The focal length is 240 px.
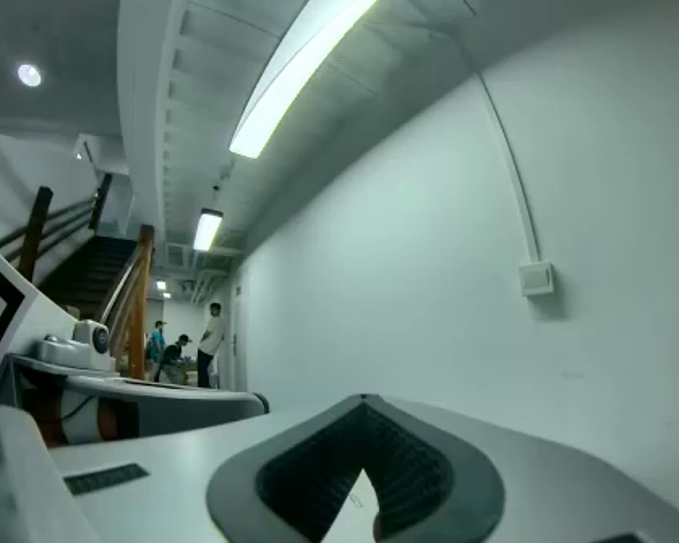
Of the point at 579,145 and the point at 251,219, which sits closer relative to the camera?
the point at 579,145

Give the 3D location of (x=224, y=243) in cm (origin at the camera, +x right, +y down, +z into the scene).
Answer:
(-164.4, -39.4, 338.6)

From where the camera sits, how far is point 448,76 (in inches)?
34.06

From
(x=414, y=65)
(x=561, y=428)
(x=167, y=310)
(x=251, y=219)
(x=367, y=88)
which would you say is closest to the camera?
(x=561, y=428)

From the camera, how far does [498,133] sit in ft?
2.234

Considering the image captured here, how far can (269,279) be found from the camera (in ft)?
7.686

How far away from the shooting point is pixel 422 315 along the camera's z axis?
2.907ft

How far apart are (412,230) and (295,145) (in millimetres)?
1299

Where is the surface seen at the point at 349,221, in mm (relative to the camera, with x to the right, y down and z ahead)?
(51, -280, 1347)

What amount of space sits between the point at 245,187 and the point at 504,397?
249.4 cm

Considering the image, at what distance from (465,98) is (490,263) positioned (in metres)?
0.687

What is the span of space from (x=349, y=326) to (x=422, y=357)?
473 millimetres

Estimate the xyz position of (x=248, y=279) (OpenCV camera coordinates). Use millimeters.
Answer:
(-1127, 97, 2993)

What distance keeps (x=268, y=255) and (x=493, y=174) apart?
215.4cm

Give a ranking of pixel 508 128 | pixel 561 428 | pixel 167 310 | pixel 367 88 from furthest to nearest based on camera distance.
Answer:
pixel 167 310 > pixel 367 88 > pixel 508 128 > pixel 561 428

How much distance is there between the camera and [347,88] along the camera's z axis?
1.290 m

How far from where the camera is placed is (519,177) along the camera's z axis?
0.621 meters

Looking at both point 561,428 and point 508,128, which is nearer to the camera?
point 561,428

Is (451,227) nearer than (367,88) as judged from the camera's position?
Yes

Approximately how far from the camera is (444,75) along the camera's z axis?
0.881 metres

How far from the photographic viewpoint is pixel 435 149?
90.6cm

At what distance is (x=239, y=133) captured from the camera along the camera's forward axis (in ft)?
3.783

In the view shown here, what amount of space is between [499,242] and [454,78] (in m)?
0.773
